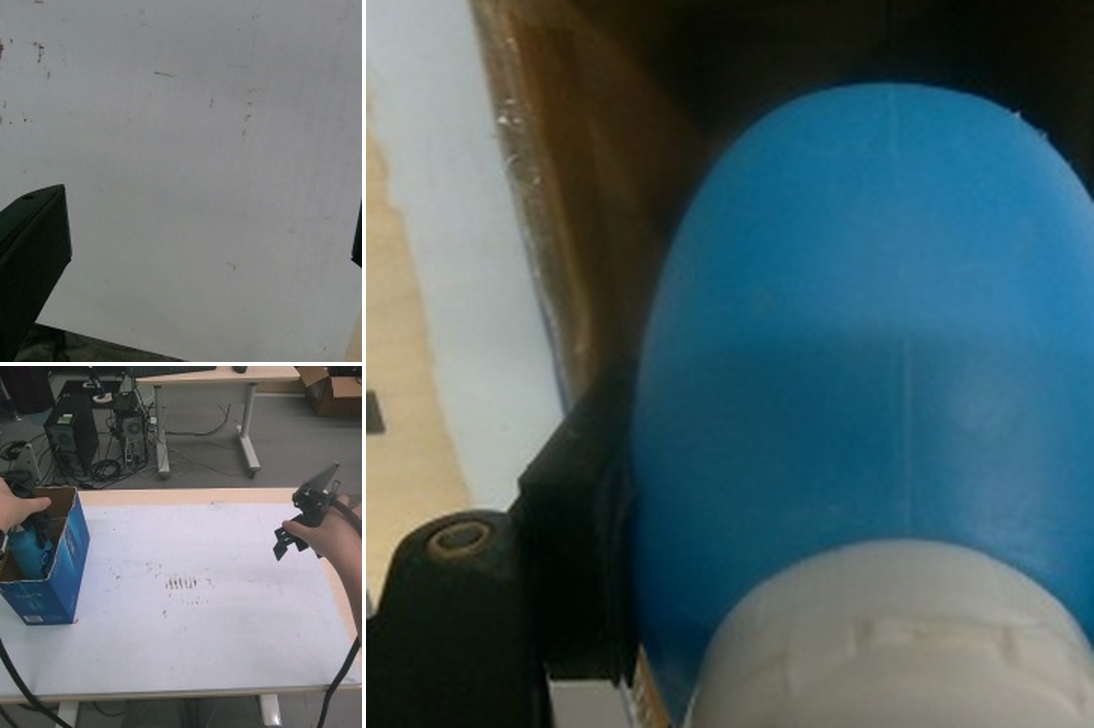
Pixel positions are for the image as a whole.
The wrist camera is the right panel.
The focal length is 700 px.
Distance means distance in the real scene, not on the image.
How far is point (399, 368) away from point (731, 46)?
0.677ft

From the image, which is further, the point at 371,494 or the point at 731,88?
the point at 371,494

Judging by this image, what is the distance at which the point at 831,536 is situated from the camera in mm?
67

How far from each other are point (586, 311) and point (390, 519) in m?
0.294

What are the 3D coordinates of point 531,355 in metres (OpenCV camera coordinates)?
(-0.083, -0.003, 0.305)

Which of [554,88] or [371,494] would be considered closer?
[554,88]

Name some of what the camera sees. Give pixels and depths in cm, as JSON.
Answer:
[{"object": "blue bottle", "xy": [896, 390], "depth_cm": 6.8}]

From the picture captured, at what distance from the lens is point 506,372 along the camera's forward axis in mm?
310

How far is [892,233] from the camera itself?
0.073 m

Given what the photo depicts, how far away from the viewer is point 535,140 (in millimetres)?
108

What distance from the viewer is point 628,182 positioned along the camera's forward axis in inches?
5.90

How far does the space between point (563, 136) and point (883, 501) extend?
0.084 m

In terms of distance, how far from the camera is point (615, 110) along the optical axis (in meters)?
0.145

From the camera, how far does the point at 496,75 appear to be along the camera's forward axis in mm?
102

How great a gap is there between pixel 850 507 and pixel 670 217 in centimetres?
12.8

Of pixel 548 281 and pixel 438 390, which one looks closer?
pixel 548 281

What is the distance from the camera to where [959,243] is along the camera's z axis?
7.2 centimetres

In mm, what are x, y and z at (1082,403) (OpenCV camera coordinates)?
(37, 4, 70)
